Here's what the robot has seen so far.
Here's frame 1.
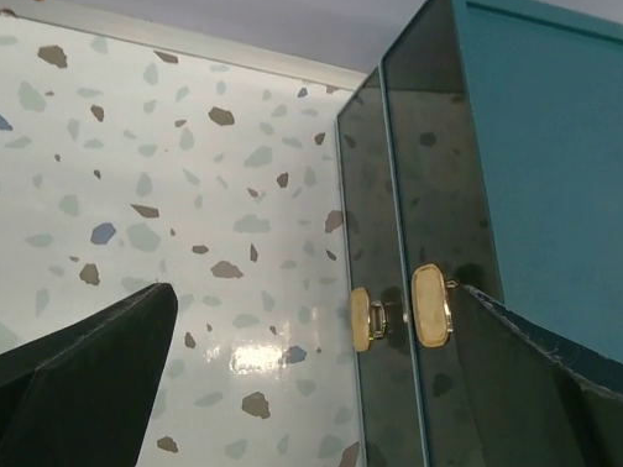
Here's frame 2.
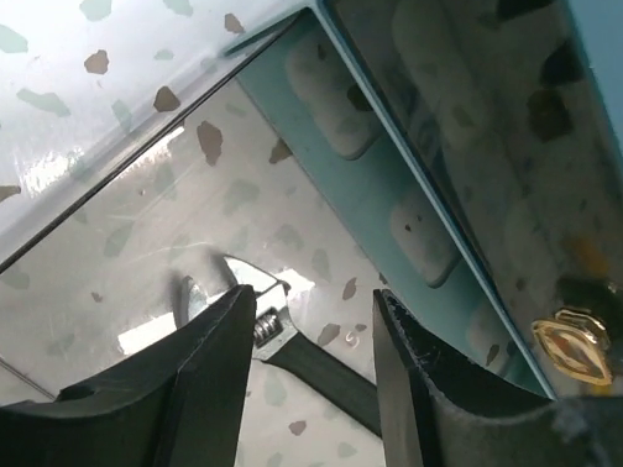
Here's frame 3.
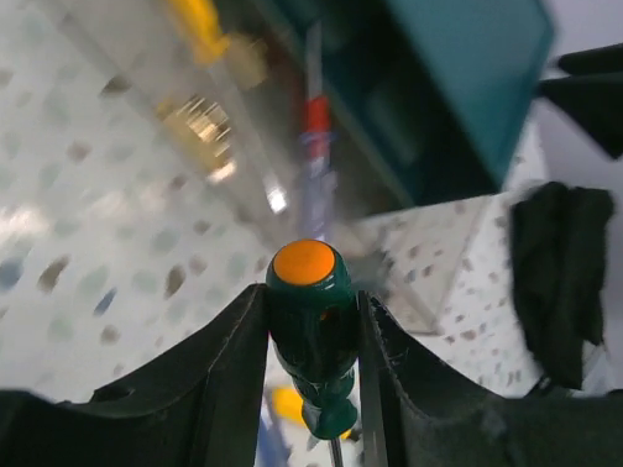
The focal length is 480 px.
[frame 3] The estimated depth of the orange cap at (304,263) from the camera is 13.6 cm.
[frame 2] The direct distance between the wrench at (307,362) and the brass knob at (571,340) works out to 13.3 cm.
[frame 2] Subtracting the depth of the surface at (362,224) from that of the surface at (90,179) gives -8.0 cm.
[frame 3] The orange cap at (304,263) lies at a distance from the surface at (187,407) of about 7.4 cm.
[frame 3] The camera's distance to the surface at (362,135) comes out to 34.9 cm.
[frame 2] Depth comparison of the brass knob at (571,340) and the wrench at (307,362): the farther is the wrench.
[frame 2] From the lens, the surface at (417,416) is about 7.1 cm away.
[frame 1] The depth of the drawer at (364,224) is 33.1 cm.
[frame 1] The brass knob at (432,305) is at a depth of 24.1 cm.
